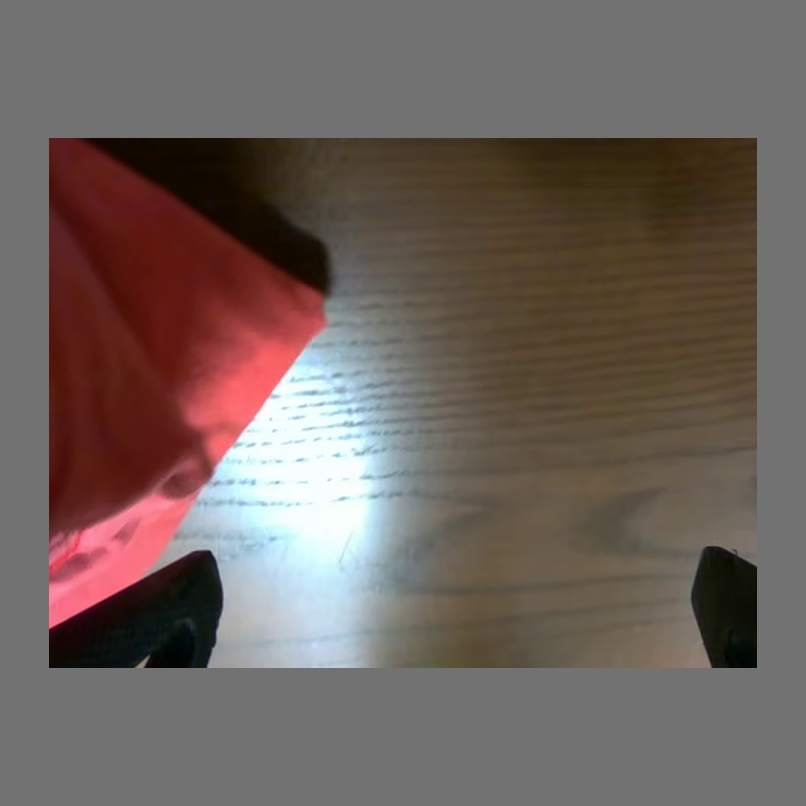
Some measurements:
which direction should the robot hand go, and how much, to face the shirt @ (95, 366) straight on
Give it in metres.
left: 0.100 meters and up: 0.025 meters
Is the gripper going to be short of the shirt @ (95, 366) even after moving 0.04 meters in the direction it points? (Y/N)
Y
